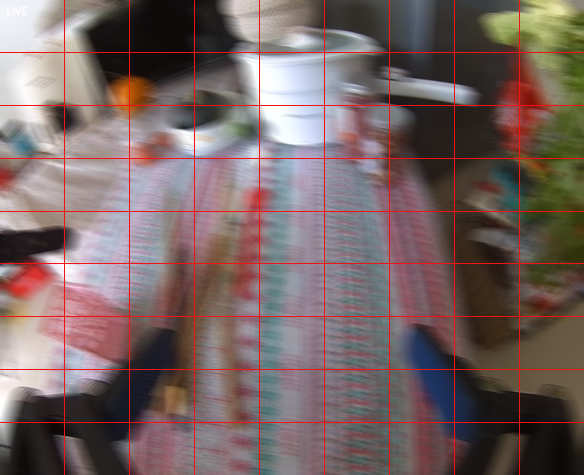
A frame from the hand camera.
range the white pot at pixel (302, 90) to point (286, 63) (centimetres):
5.3
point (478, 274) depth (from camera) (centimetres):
44.9
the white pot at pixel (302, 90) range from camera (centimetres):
37.5
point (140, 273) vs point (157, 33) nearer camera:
point (140, 273)
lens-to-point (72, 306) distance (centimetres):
25.6
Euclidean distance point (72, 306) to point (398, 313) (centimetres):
40.8
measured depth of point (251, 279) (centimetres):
33.8
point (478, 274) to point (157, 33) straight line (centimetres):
87.1
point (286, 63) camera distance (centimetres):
33.8
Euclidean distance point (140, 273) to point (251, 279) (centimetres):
18.1
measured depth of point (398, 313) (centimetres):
28.3
